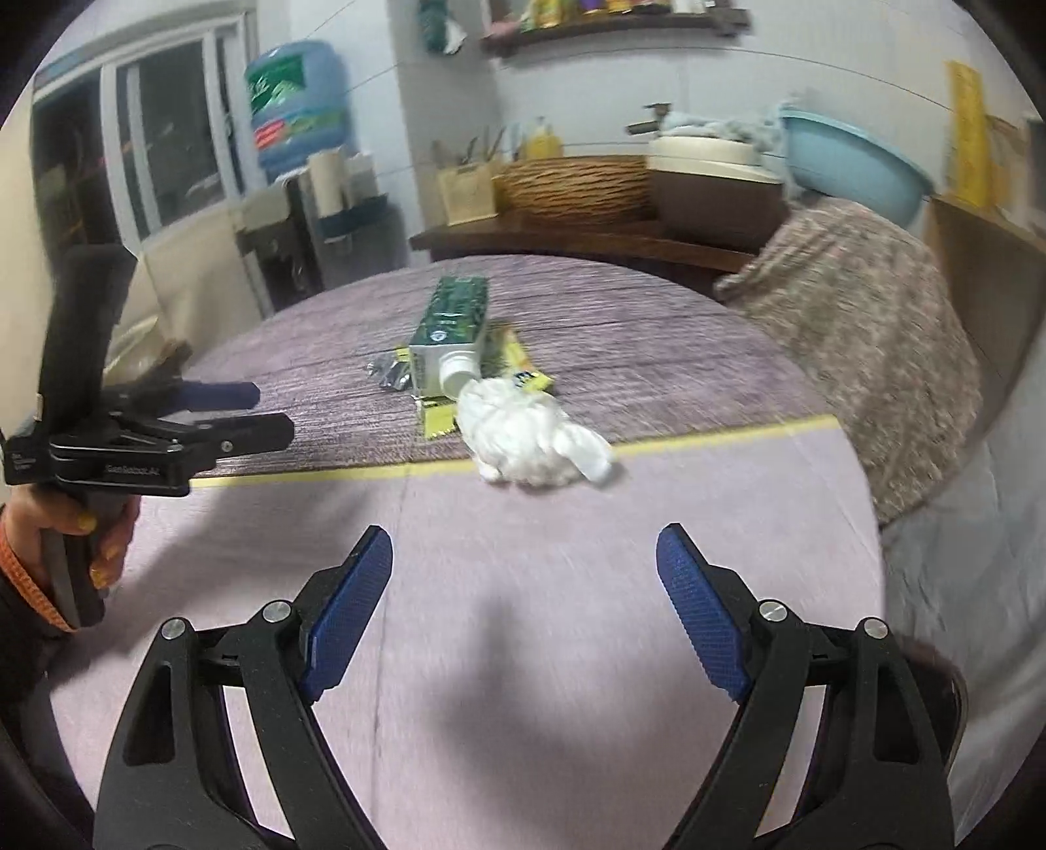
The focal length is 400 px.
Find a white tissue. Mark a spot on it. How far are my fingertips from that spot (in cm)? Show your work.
Where the fingertips would meet: pixel (528, 533), depth: about 12.9 cm
White tissue: pixel (521, 438), depth: about 20.4 cm
Ahead = object depth - fingertip depth = 20.4 - 12.9 = 7.5 cm
Right of the fingertips: about -0.3 cm
Down from the fingertips: about -2.9 cm
Distance = sqrt(ahead^2 + right^2 + down^2) = sqrt(7.5^2 + (-0.3)^2 + (-2.9)^2) = 8.0 cm
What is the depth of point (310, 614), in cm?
7.0
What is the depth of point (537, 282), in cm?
46.8
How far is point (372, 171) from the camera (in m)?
0.905
